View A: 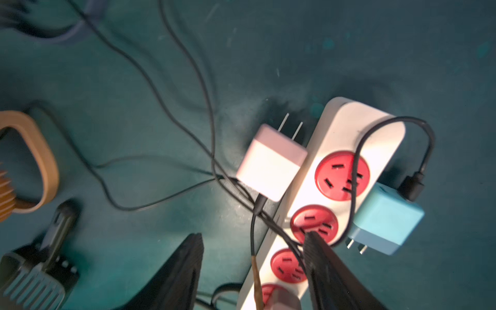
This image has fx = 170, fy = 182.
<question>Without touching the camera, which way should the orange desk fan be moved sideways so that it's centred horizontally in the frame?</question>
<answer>right</answer>
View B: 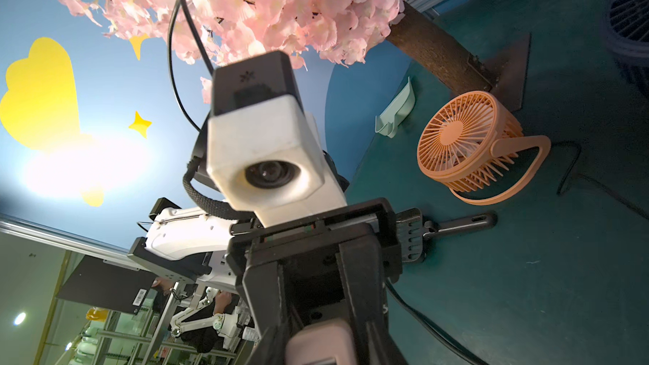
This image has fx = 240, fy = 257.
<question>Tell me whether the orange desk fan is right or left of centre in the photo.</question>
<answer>right</answer>
